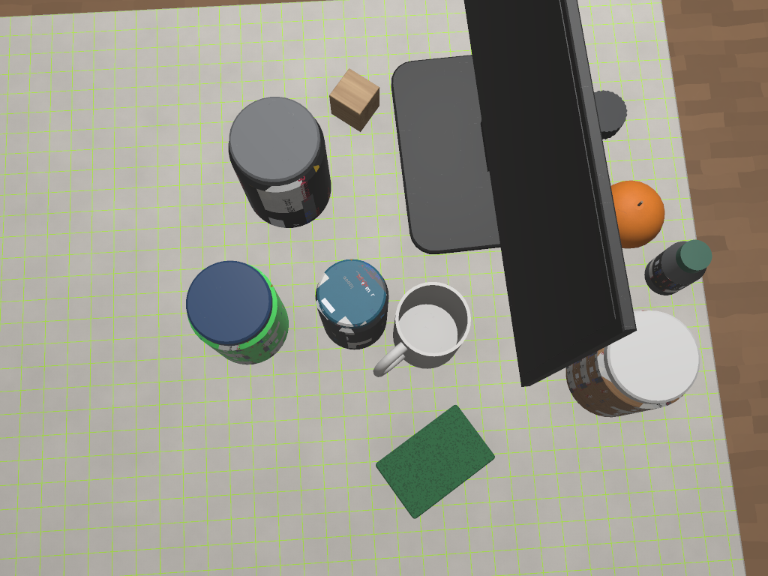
Depth to the jar @ <280, 161>, please. 74.8cm
Compute the norm of the vector from the jar @ <280, 161> to the sponge @ <435, 461>. 31.8cm
How far back from the lens is the sponge @ <435, 461>? 79.7cm
How far back from the lens is the surface at <643, 351>? 70.9cm
Which object has the greater depth, the surface at <695, 208> or the mug @ <427, 328>? the surface at <695, 208>
The surface at <685, 95> and the surface at <638, 227>: which one is nearer to the camera? the surface at <638, 227>
Tell which is farther away: the surface at <340, 346> or the surface at <550, 229>. the surface at <340, 346>
